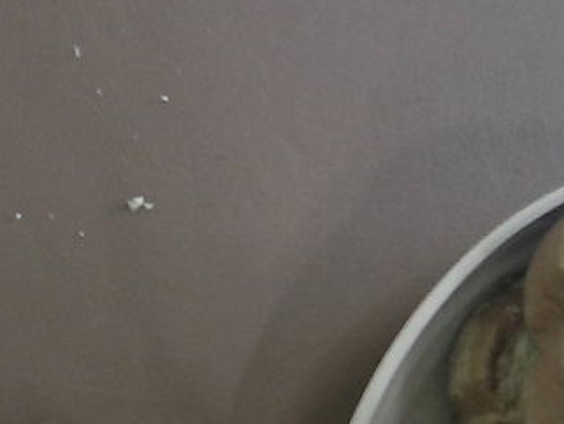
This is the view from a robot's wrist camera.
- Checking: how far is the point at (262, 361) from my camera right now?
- I'd estimate 180 mm.
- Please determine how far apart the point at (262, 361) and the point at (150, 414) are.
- My estimate is 27 mm.
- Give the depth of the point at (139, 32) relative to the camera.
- Its depth is about 179 mm.
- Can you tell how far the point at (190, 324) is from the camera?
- Approximately 176 mm.
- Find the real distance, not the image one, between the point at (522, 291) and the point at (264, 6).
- The distance is about 85 mm.
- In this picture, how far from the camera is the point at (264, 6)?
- Approximately 188 mm.
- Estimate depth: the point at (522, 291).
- Roughly 171 mm.
